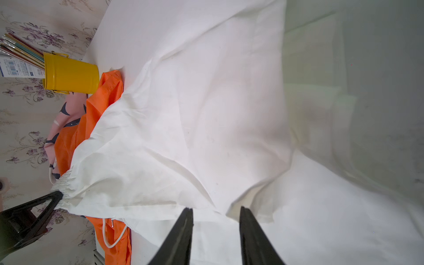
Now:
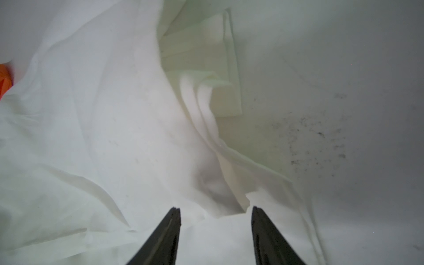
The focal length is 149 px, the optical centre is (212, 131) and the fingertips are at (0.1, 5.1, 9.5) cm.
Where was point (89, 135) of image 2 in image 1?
[189, 130]
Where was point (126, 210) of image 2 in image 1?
[214, 195]
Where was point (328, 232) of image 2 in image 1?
out of view
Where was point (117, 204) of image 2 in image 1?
[204, 188]
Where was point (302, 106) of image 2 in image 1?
out of view
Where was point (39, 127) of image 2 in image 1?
[146, 119]
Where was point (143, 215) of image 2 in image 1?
[226, 202]
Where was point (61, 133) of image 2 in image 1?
[162, 126]
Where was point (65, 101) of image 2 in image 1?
[169, 102]
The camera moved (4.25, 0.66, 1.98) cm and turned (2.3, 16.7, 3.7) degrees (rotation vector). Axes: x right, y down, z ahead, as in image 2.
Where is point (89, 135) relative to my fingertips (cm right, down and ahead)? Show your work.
Same point in image 1: (189, 130)
Lens distortion: small
Without the rotation = (189, 130) rotated by (-2.3, -16.7, -3.7) degrees = (141, 139)
Disparity in x = 141 − 89 = 52 px
Pixels from centre = 141 − 212 = -71 px
Depth = (focal length × move right − pixels from centre × move ahead) / disparity = (149 × 4.25 − (-71) × 1.98) / 52 = (633.25 − (-140.58)) / 52 = 773.83 / 52 = 14.9 cm
Right of the camera = (x − centre x) × depth / focal length = (89 − 212) × 14.9 / 149 = -12.3 cm
Down from the camera = (y − centre y) × depth / focal length = (135 − 131) × 14.9 / 149 = 0.4 cm
Offset = (right, down, depth) − fingertips = (-12.3, 0.4, 14.9) − (0.1, 5.1, 9.5) = (-12.4, -4.7, 5.4) cm
Would closing now pinch that exact spot? no
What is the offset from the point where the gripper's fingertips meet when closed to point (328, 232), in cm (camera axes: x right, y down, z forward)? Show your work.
Same point in image 1: out of view, so can't triangulate
Estimated depth ≈ 10.8 cm
Right of the camera ≈ 8.5 cm
Down from the camera ≈ 6.8 cm
Offset = (right, down, depth) − fingertips = (8.5, 6.8, 10.8) − (0.1, 5.1, 9.5) = (8.4, 1.7, 1.3) cm
Would closing now pinch that exact spot? no
